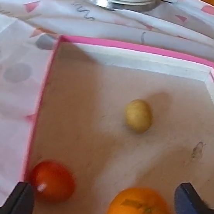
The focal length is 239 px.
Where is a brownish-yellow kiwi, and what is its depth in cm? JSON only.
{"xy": [138, 116], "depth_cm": 19.6}
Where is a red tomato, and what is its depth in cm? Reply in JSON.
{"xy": [53, 182], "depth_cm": 14.3}
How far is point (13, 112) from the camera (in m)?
0.203
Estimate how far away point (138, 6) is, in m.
0.376
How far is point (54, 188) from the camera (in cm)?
14.3
